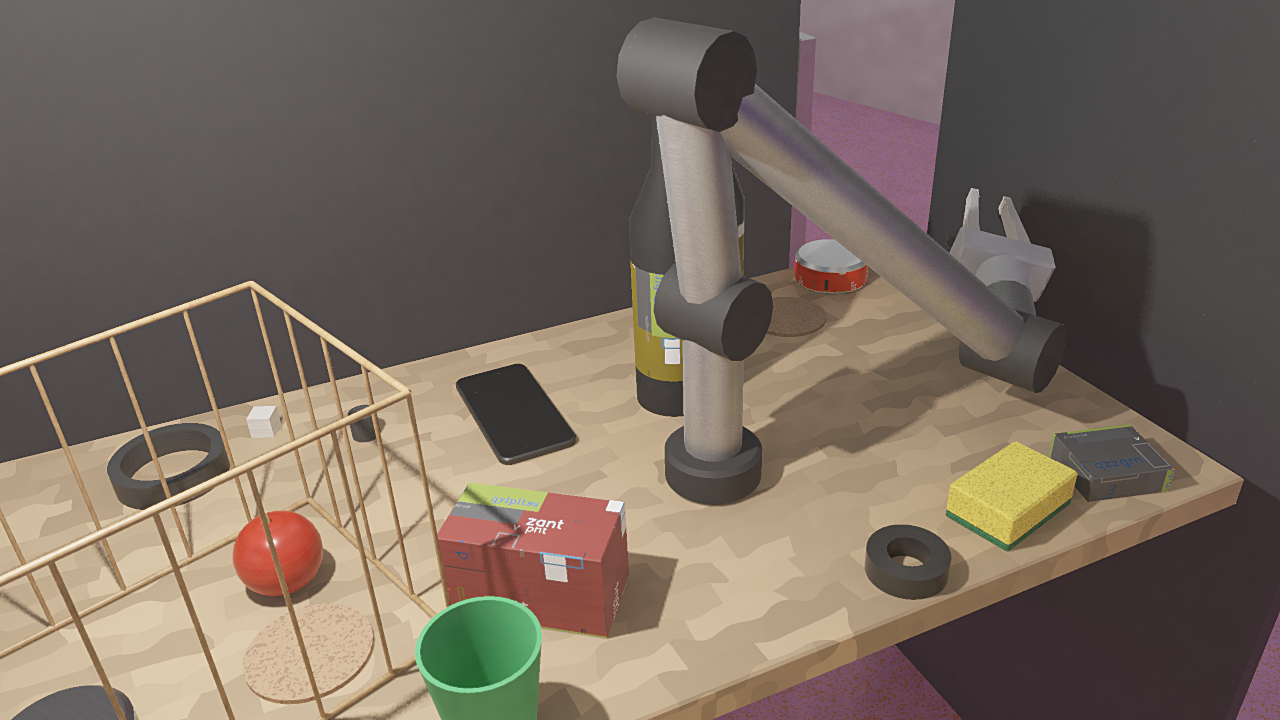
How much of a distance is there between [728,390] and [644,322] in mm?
143

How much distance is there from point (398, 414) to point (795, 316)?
438 millimetres

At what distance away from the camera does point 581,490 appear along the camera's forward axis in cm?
85.5

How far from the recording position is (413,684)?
0.68 metres

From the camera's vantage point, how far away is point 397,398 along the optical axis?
1.971ft

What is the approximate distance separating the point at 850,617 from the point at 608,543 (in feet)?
0.61

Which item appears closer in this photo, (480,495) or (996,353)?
(480,495)

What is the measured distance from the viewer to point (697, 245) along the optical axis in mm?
717

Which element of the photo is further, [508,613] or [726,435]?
[726,435]

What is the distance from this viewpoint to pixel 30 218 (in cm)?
102.3

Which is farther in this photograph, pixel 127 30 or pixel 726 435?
pixel 127 30

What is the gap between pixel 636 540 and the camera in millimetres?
798

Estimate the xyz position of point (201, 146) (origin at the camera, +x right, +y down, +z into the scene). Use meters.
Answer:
(-0.467, -0.228, 1.060)

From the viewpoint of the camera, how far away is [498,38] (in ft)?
3.73

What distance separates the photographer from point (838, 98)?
13.756ft

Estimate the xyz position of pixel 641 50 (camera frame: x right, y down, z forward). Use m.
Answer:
(0.001, -0.202, 0.649)

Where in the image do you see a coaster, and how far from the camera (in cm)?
(795, 317), 109.4 cm

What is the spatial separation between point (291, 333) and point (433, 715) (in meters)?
0.29
